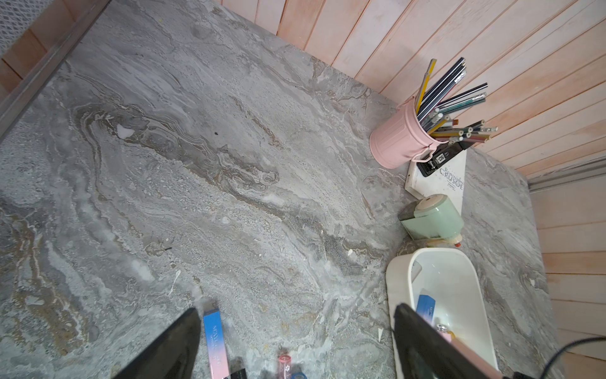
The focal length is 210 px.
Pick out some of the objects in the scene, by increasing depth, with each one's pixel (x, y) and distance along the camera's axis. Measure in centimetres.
green pencil sharpener: [435, 219]; 35.9 cm
blue eraser: [425, 305]; 36.9 cm
pink metal bucket: [402, 139]; 38.1 cm
white plastic container: [447, 275]; 40.6 cm

